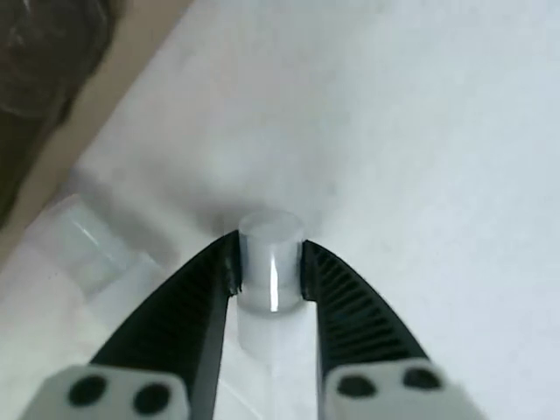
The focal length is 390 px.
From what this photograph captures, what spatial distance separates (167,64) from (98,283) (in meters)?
0.074

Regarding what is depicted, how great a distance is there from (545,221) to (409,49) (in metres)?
0.079

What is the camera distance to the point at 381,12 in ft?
0.372

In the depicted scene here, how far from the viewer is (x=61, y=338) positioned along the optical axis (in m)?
0.153

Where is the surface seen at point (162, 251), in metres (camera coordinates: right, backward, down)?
(-0.044, -0.140, 0.014)

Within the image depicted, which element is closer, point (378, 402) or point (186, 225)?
point (378, 402)

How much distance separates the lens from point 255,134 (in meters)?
0.123

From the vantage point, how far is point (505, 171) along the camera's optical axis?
0.134 meters

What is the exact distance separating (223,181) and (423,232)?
0.072 meters

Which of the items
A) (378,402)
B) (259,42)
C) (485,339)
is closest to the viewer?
(378,402)

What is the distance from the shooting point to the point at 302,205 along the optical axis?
134 mm

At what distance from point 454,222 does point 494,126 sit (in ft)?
0.112

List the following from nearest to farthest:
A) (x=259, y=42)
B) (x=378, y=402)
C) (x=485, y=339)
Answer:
(x=378, y=402) → (x=259, y=42) → (x=485, y=339)

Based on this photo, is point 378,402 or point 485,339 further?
point 485,339

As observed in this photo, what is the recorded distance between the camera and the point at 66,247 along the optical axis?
0.423 ft

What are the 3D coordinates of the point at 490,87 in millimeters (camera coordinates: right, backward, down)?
(64, -123, -38)

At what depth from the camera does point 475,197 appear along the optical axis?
0.136m

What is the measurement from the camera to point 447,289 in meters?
0.149

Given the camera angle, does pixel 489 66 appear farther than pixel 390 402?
Yes

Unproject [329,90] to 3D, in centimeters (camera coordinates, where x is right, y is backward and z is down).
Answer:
(1.3, -12.0, -3.6)

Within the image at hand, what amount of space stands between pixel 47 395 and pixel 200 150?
76 millimetres

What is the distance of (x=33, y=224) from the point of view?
13.0cm

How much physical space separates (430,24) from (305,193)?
0.204 feet
